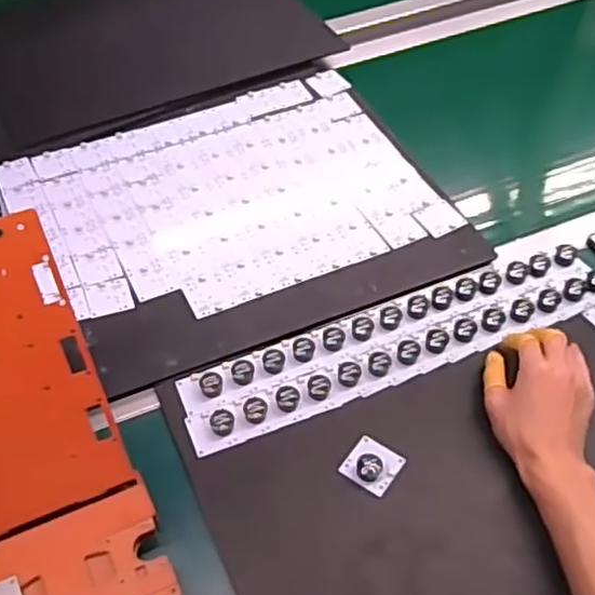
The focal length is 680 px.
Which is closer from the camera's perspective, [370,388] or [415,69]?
[370,388]

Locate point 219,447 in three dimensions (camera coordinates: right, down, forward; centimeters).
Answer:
(-7.2, 13.9, 60.9)

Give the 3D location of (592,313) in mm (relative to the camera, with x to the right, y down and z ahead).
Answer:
(302, 20, 740)

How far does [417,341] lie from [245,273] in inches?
7.77

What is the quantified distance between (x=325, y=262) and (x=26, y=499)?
404mm

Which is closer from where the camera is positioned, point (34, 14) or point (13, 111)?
point (13, 111)

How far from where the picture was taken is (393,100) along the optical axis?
56.08 inches

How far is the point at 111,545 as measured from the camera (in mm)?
509

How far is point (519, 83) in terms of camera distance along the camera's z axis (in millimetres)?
1392

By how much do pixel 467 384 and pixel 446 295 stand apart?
105mm

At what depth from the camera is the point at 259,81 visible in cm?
96.7

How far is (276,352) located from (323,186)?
0.252 metres

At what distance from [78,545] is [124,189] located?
444mm

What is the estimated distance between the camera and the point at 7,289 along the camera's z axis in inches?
19.61

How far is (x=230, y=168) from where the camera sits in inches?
33.15

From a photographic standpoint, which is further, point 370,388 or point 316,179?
point 316,179

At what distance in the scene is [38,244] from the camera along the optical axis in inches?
20.04

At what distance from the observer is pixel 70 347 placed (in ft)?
1.713

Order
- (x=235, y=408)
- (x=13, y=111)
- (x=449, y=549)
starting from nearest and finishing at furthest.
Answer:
(x=449, y=549)
(x=235, y=408)
(x=13, y=111)

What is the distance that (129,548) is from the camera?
512 mm

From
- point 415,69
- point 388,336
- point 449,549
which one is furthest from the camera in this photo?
point 415,69

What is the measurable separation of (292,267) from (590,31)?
88.4 centimetres

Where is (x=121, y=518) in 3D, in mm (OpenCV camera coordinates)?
(-142, 179, 519)
